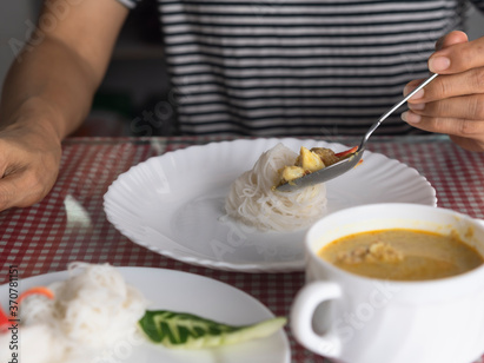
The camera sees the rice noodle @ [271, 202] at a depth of 75 centimeters.
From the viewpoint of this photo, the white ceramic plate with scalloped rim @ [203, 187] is 79 centimeters away.
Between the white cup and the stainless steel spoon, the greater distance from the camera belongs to the stainless steel spoon.
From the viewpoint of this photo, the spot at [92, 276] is 56 centimeters away.
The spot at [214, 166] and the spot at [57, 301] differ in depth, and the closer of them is the spot at [57, 301].
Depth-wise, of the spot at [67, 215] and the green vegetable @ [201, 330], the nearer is the green vegetable @ [201, 330].
